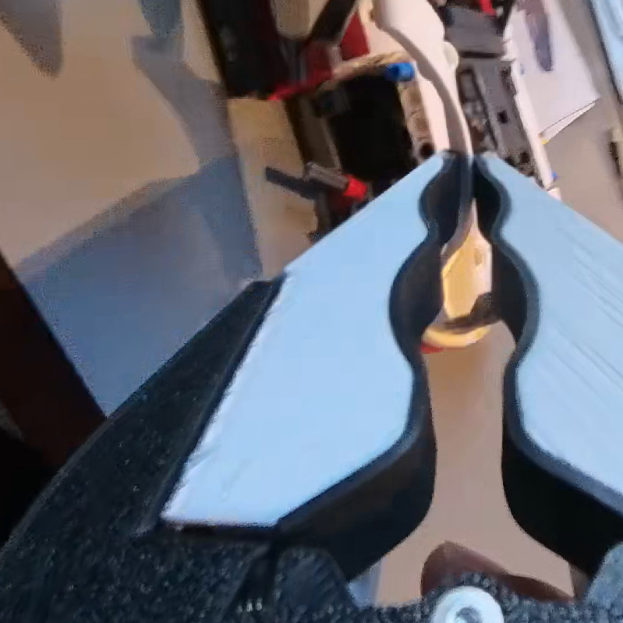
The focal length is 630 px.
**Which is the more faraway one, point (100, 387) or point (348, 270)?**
point (100, 387)

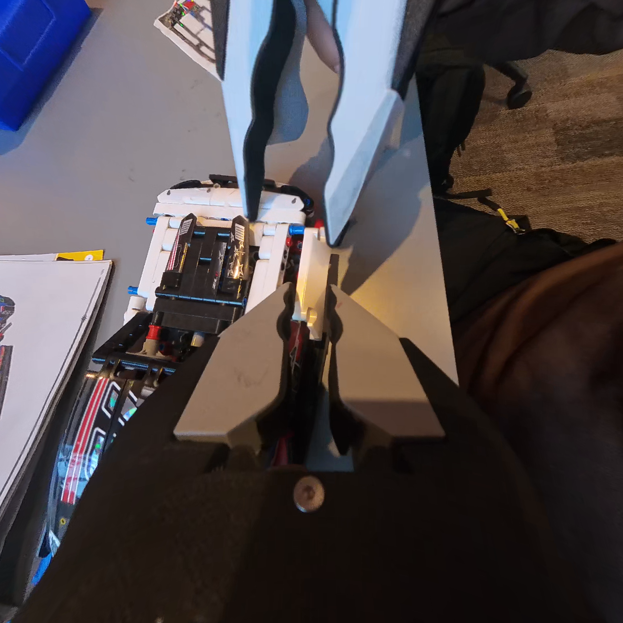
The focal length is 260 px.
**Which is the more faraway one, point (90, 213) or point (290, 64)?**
point (90, 213)

